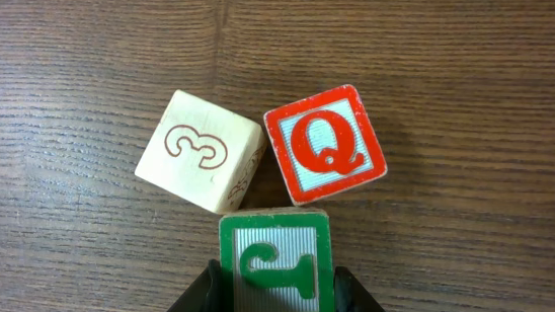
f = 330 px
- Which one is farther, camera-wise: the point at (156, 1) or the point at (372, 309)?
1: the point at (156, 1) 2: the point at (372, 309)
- 1
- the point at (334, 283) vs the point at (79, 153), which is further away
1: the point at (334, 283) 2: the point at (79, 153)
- 2
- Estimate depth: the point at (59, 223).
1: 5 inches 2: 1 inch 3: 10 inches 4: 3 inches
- 1
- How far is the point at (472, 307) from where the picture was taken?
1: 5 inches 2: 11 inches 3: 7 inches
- 1
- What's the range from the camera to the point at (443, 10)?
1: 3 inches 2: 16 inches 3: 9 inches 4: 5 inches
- 4
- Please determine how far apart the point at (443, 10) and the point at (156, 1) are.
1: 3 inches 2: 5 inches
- 2
